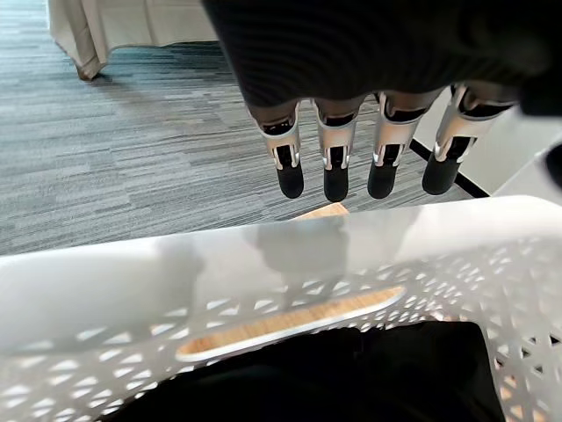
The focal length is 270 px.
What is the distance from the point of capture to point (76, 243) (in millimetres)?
594

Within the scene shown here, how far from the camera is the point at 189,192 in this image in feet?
2.558

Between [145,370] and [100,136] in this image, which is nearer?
[145,370]

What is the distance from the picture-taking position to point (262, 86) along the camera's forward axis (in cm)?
6.3

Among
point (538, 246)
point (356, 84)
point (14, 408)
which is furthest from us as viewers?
point (538, 246)

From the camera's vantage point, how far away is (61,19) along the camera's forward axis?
955 millimetres

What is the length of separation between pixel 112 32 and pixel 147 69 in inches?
8.86

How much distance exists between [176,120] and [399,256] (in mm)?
981

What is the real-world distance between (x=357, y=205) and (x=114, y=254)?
0.987 meters

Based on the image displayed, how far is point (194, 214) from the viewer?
29.32 inches

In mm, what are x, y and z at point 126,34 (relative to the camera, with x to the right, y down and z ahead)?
(-623, -744, 1060)

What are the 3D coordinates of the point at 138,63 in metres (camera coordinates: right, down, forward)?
(-0.542, -0.595, 1.001)

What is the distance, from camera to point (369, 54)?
2.19 inches

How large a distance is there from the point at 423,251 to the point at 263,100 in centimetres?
7.4

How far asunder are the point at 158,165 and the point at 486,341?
83.3 cm

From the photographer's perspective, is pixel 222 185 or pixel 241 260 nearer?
pixel 241 260

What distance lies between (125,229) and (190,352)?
662 mm

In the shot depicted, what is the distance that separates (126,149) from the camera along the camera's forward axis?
2.570ft

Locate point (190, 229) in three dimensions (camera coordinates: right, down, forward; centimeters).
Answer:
(-25.4, 0.7, 71.8)

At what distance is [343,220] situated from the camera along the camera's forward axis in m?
0.096

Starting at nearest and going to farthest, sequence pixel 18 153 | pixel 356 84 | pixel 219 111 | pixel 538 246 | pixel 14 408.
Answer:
pixel 356 84 → pixel 14 408 → pixel 538 246 → pixel 18 153 → pixel 219 111

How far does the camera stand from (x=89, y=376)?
8.3cm

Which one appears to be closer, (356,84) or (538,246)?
(356,84)
